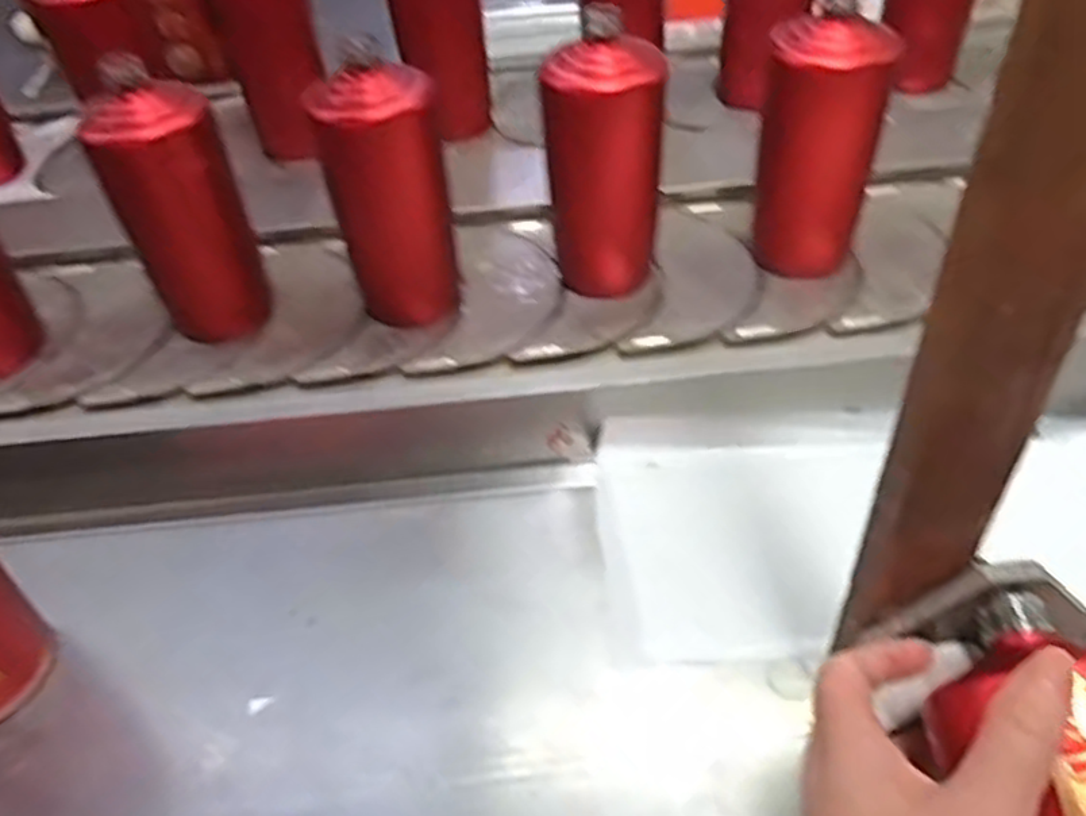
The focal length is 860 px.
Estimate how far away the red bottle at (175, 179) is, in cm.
58.9
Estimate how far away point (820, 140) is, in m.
0.568
